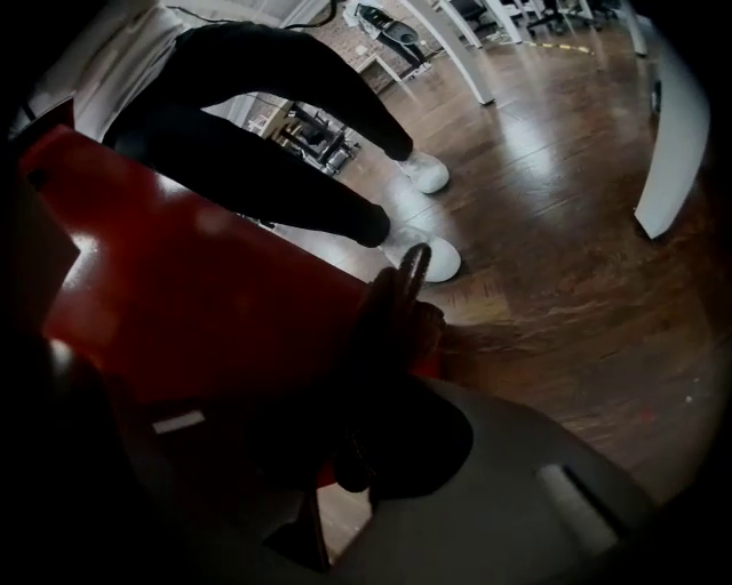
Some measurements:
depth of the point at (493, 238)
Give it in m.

0.251

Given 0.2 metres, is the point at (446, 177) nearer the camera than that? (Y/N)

N

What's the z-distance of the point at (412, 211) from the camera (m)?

0.452

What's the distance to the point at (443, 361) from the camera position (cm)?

25.1

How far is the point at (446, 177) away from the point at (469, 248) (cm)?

22.0

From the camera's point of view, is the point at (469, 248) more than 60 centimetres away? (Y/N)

N

